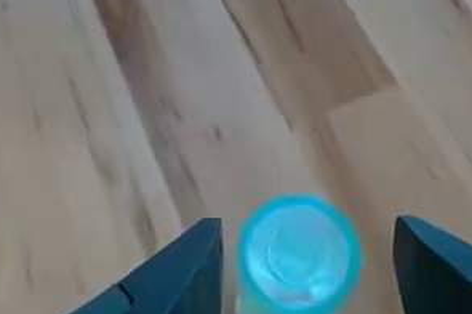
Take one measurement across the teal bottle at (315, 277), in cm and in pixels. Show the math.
Real size ~ 2.2 cm
Edges: (236, 277), (359, 277)
Size in the image = 359 - 236 = 123 px
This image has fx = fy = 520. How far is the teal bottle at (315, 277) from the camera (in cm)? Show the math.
Depth = focal length * real size / size in the image = 520 * 2.2 / 123 = 9.3 cm
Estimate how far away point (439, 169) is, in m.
0.173
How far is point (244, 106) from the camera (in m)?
0.180
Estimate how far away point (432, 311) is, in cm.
8.8
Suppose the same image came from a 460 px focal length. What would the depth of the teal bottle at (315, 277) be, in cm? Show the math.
Depth = focal length * real size / size in the image = 460 * 2.2 / 123 = 8.2 cm
